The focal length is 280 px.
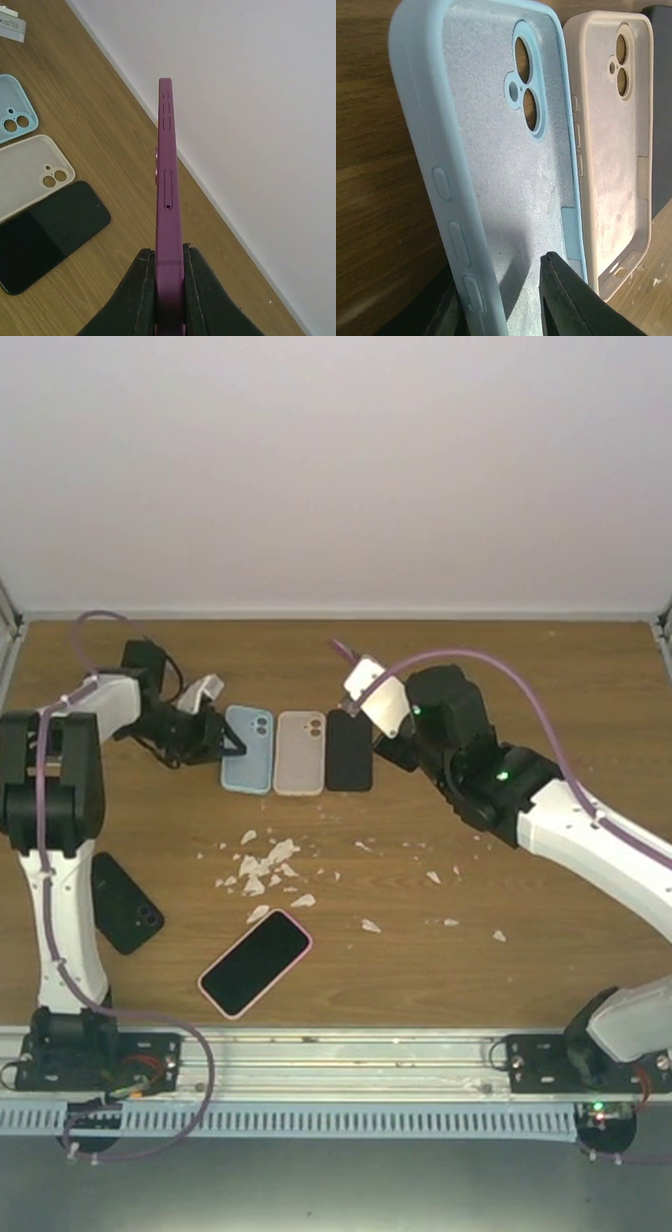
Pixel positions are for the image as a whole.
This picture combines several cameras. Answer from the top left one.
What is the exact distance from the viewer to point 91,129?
0.427 m

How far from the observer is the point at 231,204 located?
0.552m

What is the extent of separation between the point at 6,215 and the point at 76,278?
10.5cm

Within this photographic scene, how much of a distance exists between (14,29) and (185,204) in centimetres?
35.3

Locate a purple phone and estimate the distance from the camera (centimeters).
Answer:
[167,182], 10.3 centimeters

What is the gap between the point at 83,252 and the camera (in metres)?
0.338

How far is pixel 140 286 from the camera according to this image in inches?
2.58

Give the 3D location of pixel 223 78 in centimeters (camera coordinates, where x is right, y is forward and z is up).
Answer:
(9.2, 45.1, 14.7)

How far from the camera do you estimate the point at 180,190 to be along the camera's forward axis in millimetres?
498

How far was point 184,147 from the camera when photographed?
0.554 m

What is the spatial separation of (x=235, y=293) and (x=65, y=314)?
0.298 m

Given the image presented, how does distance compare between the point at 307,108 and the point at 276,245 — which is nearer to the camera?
the point at 307,108

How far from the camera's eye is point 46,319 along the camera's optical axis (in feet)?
0.927

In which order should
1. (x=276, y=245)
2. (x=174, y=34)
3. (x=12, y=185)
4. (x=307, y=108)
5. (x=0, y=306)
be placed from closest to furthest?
(x=0, y=306)
(x=12, y=185)
(x=307, y=108)
(x=174, y=34)
(x=276, y=245)

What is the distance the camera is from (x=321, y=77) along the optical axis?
1.237 ft

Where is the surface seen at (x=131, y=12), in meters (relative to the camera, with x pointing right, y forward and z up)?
(-0.066, 0.491, 0.280)

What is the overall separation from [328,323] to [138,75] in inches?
24.94

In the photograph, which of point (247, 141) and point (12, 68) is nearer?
point (12, 68)
